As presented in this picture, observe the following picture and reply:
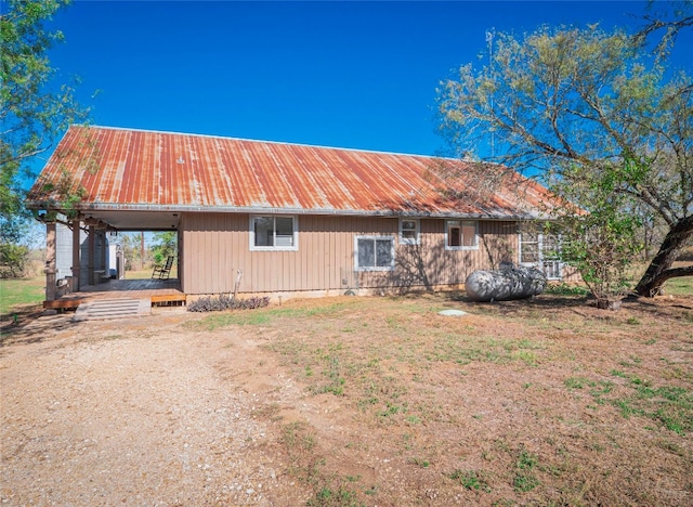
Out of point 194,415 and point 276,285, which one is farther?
point 276,285

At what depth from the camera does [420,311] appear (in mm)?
9688

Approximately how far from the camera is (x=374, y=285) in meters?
13.2

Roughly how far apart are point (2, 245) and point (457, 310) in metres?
15.5

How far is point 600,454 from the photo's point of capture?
3.02 meters

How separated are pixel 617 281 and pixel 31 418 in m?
10.3

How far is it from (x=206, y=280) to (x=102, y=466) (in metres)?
8.42

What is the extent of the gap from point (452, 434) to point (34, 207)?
10347 mm

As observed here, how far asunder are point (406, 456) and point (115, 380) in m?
4.02

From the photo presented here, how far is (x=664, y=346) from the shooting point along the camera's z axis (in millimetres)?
6055

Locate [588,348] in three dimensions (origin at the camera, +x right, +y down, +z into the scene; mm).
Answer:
(3577, 1401, 6000)

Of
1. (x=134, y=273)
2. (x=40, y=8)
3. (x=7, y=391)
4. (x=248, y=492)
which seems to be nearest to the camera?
(x=248, y=492)

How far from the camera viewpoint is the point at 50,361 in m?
6.21

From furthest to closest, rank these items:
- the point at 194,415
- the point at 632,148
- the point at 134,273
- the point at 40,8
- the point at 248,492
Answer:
the point at 134,273, the point at 632,148, the point at 40,8, the point at 194,415, the point at 248,492

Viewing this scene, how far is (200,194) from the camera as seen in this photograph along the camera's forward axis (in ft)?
37.3

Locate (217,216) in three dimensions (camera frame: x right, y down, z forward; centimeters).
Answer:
(-363, -105, 1139)

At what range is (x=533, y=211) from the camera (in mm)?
15102

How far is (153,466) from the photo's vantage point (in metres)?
3.13

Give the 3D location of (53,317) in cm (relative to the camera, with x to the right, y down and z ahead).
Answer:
(-714, 157, 989)

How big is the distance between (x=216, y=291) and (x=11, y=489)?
338 inches

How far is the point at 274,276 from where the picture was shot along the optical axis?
1195 centimetres

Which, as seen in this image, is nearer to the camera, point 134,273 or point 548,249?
point 548,249

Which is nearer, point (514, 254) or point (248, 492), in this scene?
point (248, 492)
